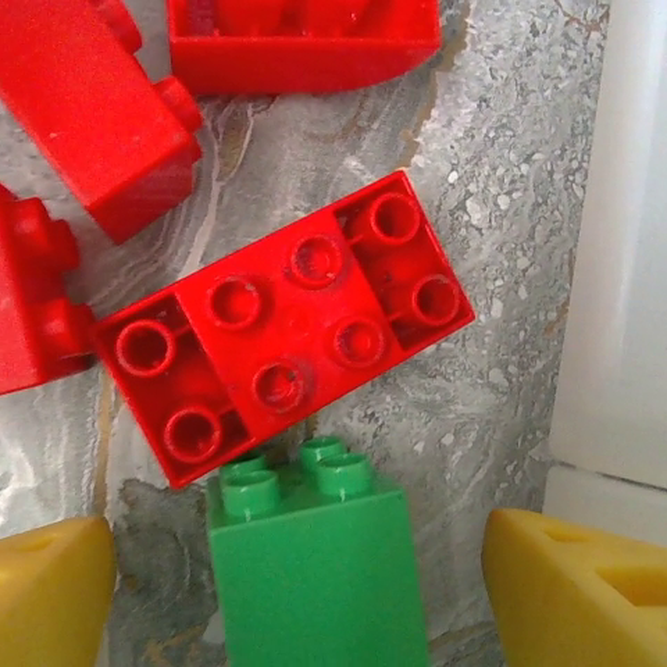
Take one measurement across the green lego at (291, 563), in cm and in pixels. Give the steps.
Actual span ≈ 3.1 cm
Edges: (215, 574), (413, 546)
Span in the image = √((413 - 215)² + (574 - 546)²) = 200 px
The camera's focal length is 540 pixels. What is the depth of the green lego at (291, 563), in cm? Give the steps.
Depth = focal length · actual span / span in the image = 540 · 3.1 / 200 = 8.4 cm
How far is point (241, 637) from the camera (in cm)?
8.1
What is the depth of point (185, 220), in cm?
11.1
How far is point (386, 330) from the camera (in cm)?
9.9
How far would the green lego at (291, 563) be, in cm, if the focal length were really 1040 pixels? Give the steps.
Depth = focal length · actual span / span in the image = 1040 · 3.1 / 200 = 16.1 cm
